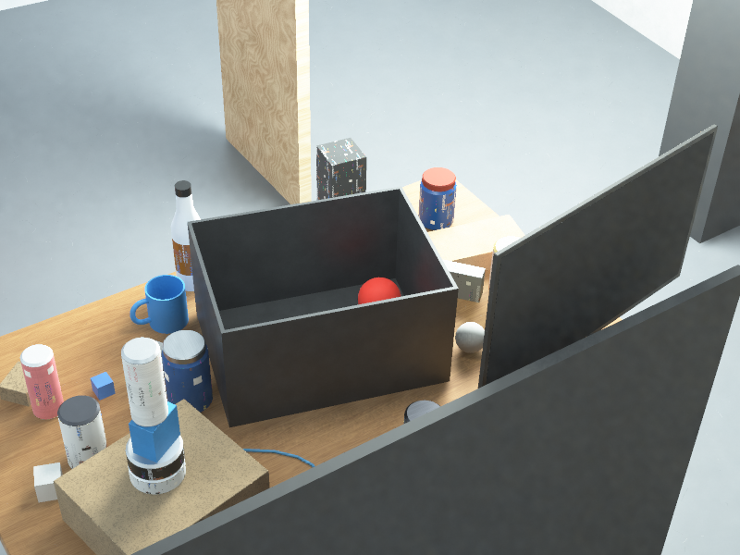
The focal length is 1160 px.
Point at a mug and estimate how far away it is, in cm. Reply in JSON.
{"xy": [164, 304], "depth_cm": 209.7}
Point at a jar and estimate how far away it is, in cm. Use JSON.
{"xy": [437, 198], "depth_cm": 233.7}
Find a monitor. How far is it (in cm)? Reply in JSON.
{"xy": [593, 260], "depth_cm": 187.6}
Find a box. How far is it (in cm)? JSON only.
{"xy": [467, 279], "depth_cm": 220.0}
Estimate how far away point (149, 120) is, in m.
3.954
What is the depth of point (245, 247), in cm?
211.2
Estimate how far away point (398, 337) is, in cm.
195.3
